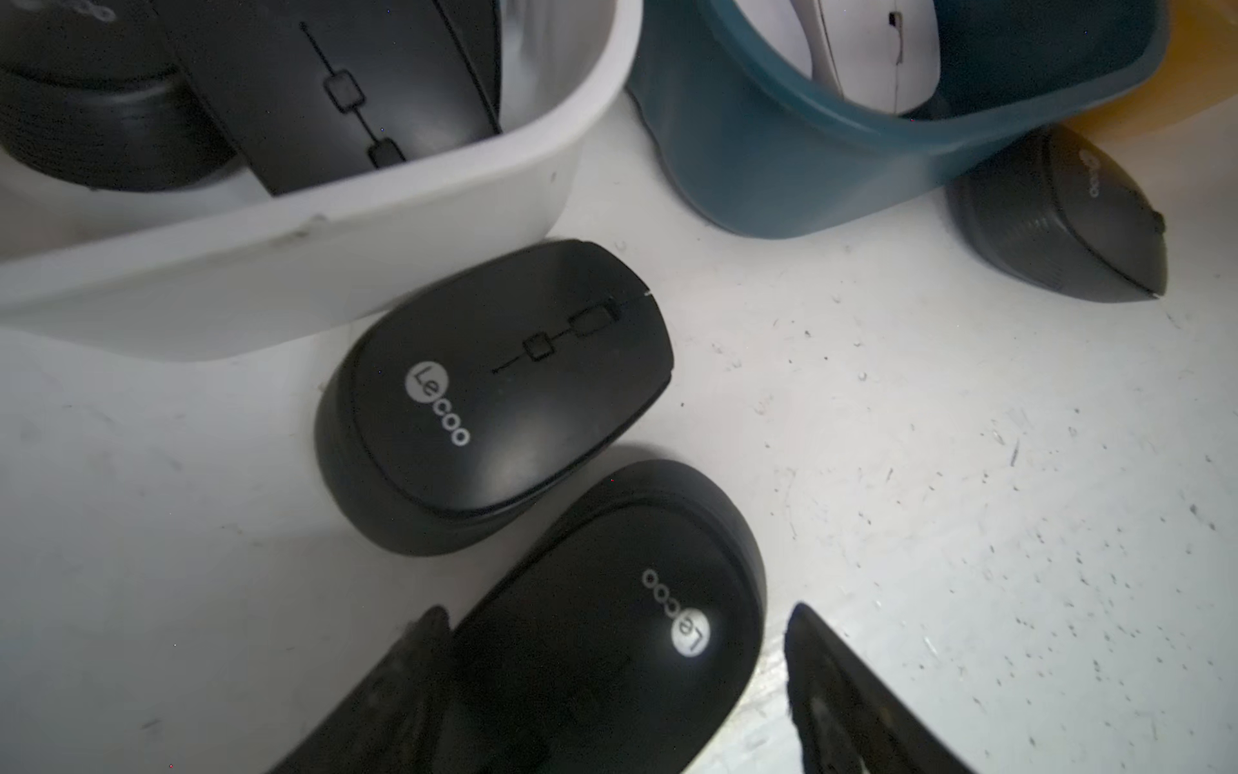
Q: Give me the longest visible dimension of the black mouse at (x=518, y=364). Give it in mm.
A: 94 millimetres.
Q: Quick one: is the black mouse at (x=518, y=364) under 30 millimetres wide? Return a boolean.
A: False
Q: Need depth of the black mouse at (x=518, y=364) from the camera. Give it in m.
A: 0.105 metres.
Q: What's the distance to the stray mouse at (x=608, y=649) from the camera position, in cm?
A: 9.7 centimetres.
